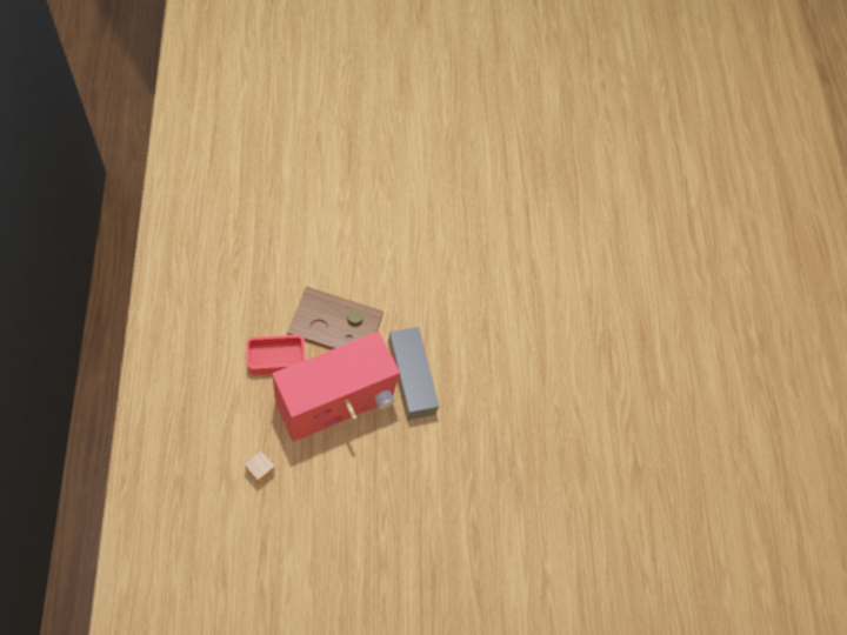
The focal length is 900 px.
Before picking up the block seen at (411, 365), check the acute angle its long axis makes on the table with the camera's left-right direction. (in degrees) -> 76°
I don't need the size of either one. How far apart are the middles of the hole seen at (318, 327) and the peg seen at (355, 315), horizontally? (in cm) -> 5 cm
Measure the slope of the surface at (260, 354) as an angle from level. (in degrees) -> 0°
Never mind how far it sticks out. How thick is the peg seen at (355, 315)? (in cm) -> 2 cm
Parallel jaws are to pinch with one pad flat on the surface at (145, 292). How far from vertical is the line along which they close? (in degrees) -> 0°
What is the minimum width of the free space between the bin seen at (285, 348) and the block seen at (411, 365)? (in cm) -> 11 cm
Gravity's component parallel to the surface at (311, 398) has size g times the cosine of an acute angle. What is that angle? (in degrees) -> 90°
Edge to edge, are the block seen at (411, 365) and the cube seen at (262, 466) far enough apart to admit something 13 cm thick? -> Yep
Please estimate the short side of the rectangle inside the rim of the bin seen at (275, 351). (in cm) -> 4 cm
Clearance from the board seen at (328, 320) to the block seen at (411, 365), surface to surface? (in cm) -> 2 cm
